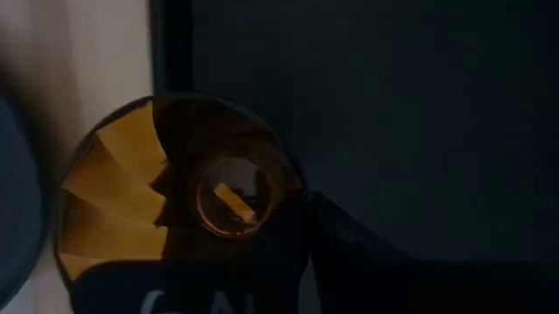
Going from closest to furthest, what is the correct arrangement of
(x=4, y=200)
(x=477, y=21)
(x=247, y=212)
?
1. (x=247, y=212)
2. (x=477, y=21)
3. (x=4, y=200)

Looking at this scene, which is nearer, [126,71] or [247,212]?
[247,212]

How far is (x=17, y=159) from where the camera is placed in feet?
0.666

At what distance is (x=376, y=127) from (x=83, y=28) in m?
0.206

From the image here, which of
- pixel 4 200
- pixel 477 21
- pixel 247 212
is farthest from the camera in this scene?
pixel 4 200

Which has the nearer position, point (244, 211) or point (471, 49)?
point (244, 211)

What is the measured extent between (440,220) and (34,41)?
308mm

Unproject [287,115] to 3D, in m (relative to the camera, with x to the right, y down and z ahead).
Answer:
(0.006, -0.028, 0.195)

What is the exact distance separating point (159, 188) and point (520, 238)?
0.253 m

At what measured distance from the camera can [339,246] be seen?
67 millimetres

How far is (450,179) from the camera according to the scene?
0.667 ft

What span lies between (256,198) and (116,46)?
14.3 centimetres

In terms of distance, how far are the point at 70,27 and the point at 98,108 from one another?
5.4 cm

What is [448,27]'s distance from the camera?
0.181m

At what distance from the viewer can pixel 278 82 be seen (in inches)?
7.50

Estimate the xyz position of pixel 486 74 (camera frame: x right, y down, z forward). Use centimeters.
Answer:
(13.7, -5.5, 18.7)

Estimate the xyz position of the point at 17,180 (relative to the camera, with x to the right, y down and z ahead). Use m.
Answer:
(-0.191, 0.017, 0.207)

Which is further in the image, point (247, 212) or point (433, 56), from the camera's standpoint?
point (433, 56)

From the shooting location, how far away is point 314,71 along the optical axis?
0.618 ft

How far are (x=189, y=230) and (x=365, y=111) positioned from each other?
0.134 m

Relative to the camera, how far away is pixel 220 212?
0.140 metres

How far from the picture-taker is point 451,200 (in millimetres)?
206

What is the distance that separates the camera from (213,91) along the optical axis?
0.630ft
